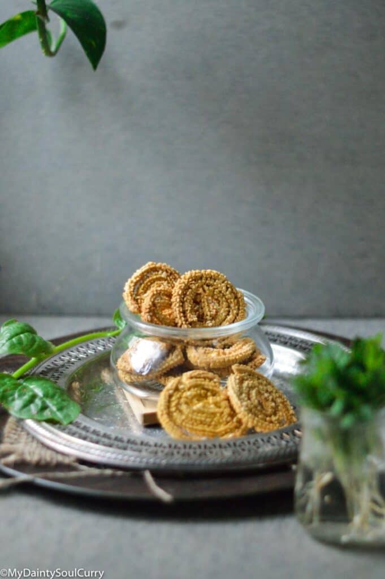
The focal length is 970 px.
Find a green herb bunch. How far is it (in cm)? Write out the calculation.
Location: (345, 381)
Opposite edges: (298, 396), (384, 368)
Span in pixels = √((384 − 298)² + (396 − 368)²) = 90 px
Physical span ≈ 6.1 cm
Distance from the camera = focal length × physical span ÷ span in pixels = 970 × 6.1 ÷ 90 = 65.7 cm
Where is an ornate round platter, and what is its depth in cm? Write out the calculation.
Location: (153, 444)
Opposite edges: (26, 421), (297, 424)
Span in pixels = √((297 − 26)² + (424 − 421)²) = 271 px
Physical span ≈ 21.1 cm
Distance from the camera = focal length × physical span ÷ span in pixels = 970 × 21.1 ÷ 271 = 75.5 cm
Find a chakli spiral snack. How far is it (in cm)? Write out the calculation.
Location: (197, 408)
Opposite edges: (160, 394), (246, 428)
Span in pixels = √((246 − 160)² + (428 − 394)²) = 92 px
Physical span ≈ 7.3 cm
Distance from the camera = focal length × physical span ÷ span in pixels = 970 × 7.3 ÷ 92 = 77.0 cm
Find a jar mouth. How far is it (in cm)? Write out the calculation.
Location: (199, 332)
Opposite edges: (127, 323), (263, 316)
Span in pixels = √((263 − 127)² + (323 − 316)²) = 136 px
Physical span ≈ 11.7 cm
Distance from the camera = focal length × physical span ÷ span in pixels = 970 × 11.7 ÷ 136 = 83.4 cm
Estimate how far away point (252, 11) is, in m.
1.063
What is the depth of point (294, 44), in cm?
106.7
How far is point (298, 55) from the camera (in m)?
1.070
